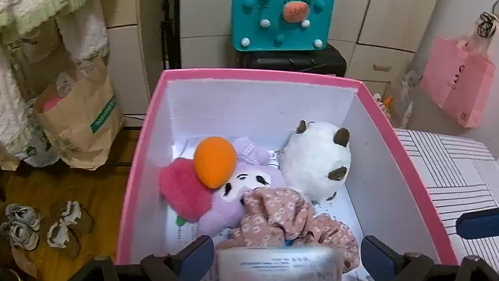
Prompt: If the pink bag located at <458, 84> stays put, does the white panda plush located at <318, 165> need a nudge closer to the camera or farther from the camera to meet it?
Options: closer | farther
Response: farther

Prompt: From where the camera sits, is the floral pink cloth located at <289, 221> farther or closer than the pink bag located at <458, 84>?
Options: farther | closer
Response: closer

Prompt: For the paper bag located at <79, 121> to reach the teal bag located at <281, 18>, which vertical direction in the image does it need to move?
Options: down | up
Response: up

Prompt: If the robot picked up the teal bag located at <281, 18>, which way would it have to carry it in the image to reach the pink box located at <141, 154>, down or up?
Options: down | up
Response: down

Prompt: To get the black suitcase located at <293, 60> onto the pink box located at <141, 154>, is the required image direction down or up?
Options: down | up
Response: down

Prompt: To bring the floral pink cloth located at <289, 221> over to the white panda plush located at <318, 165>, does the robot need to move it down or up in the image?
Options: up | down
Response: up

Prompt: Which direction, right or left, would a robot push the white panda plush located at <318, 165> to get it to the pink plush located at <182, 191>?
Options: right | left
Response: left

